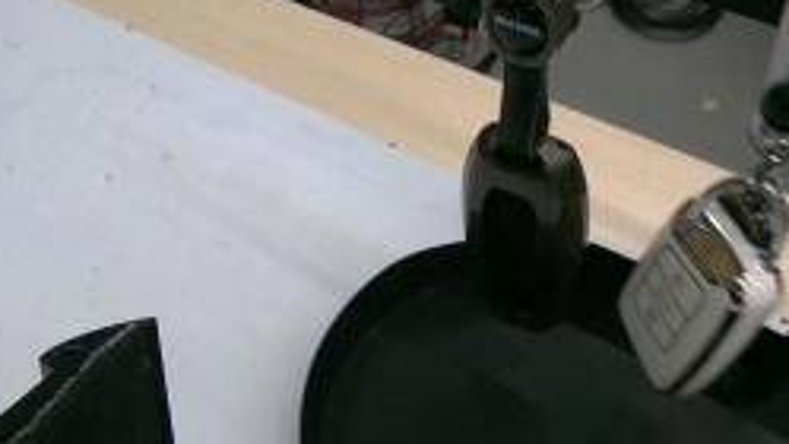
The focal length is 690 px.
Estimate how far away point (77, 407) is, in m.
0.072
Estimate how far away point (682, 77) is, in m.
1.252
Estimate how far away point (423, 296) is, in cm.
30.1
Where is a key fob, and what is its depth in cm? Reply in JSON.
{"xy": [698, 299], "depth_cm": 18.0}
